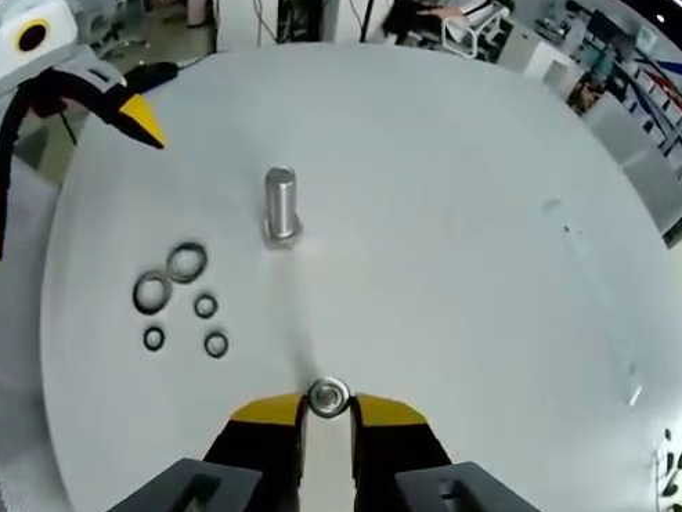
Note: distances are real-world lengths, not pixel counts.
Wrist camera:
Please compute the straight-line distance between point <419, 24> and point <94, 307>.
2361 millimetres
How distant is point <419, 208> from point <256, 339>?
183 millimetres
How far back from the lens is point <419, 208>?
265 millimetres
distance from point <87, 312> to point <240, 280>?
136 millimetres
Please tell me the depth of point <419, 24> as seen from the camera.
1576 millimetres
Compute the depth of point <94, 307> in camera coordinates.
169 millimetres
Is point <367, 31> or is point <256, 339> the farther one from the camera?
point <367, 31>
